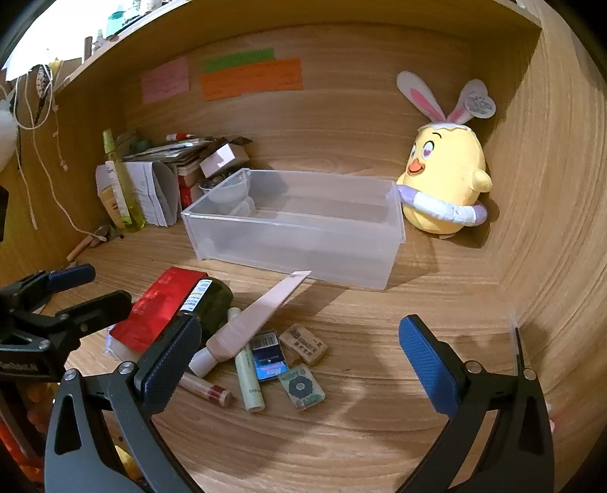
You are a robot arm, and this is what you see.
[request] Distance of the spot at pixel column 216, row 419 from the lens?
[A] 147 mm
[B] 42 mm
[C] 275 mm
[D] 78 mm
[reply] [A] 147 mm
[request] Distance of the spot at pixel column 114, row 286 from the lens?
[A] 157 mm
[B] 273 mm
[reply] [B] 273 mm
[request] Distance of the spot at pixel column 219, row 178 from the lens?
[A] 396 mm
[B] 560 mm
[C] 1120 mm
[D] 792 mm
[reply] [A] 396 mm
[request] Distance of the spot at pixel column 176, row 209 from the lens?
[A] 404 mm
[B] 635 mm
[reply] [A] 404 mm
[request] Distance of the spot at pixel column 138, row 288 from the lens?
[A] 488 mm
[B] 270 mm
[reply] [B] 270 mm
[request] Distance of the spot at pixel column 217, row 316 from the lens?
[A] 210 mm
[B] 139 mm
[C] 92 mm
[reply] [A] 210 mm
